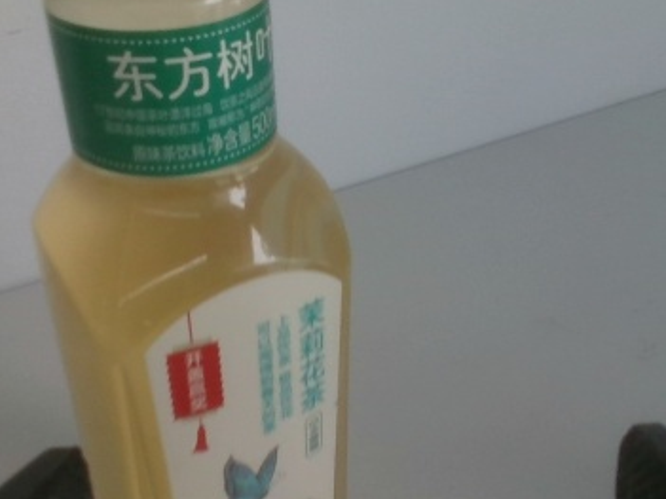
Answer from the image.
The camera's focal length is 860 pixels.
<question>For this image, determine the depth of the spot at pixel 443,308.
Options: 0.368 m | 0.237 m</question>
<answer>0.368 m</answer>
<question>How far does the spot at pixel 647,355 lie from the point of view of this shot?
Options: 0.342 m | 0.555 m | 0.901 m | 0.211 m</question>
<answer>0.342 m</answer>
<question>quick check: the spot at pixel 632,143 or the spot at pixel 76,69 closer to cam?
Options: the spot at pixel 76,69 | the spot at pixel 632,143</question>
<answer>the spot at pixel 76,69</answer>
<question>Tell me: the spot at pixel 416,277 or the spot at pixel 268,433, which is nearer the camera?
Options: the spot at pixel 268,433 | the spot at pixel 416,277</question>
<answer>the spot at pixel 268,433</answer>
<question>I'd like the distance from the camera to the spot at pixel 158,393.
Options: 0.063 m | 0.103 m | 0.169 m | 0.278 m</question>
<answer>0.169 m</answer>
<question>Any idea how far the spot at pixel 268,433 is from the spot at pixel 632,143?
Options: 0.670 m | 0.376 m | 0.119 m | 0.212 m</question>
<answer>0.376 m</answer>
